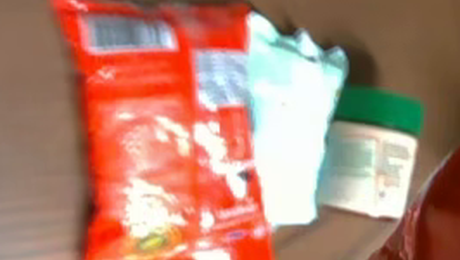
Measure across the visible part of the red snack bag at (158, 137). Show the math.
Physical size ≈ 8.7 cm
Edges: (89, 144), (249, 128)
Size in the image = √((249 - 89)² + (144 - 128)²) = 161 px
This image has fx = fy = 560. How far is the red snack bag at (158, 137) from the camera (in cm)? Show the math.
Distance from the camera = focal length · physical size / size in the image = 560 · 8.7 / 161 = 30.3 cm
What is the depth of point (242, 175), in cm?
33.1
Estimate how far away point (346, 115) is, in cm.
37.5
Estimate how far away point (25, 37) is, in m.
0.280
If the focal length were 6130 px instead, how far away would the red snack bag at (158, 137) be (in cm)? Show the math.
Distance from the camera = focal length · physical size / size in the image = 6130 · 8.7 / 161 = 331.2 cm
